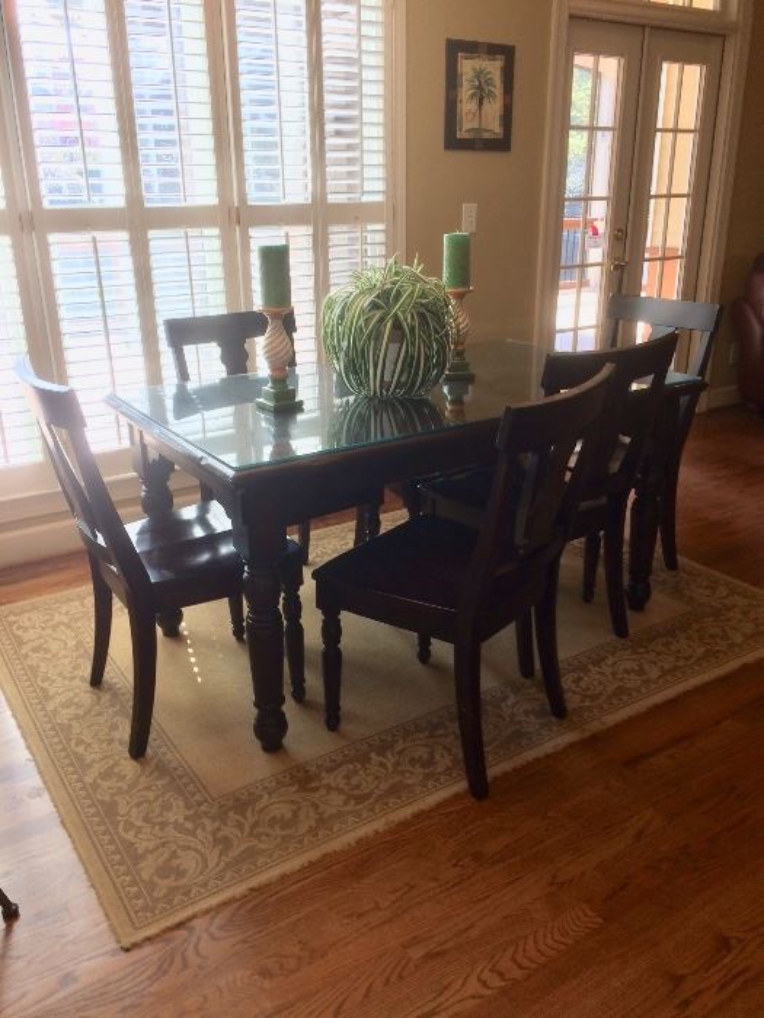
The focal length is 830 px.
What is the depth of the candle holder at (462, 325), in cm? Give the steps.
Edges: (460, 289), (459, 382)
True size ≈ 27.1 cm
Size in pixels = √((460 - 459)² + (382 - 289)²) = 93 px
Depth = focal length · true size / size in pixels = 830 · 27.1 / 93 = 241.9 cm
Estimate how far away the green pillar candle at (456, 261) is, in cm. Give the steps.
Edges: (456, 232), (456, 291)
True size ≈ 17.2 cm
Size in pixels = 291 - 232 = 59 px
Depth = focal length · true size / size in pixels = 830 · 17.2 / 59 = 242.0 cm
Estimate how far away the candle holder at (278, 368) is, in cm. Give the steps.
Edges: (279, 309), (279, 414)
True size ≈ 26.3 cm
Size in pixels = 414 - 309 = 105 px
Depth = focal length · true size / size in pixels = 830 · 26.3 / 105 = 207.9 cm
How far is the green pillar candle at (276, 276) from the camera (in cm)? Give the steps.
Edges: (273, 244), (276, 310)
True size ≈ 15.8 cm
Size in pixels = √((276 - 273)² + (310 - 244)²) = 66 px
Depth = focal length · true size / size in pixels = 830 · 15.8 / 66 = 198.7 cm
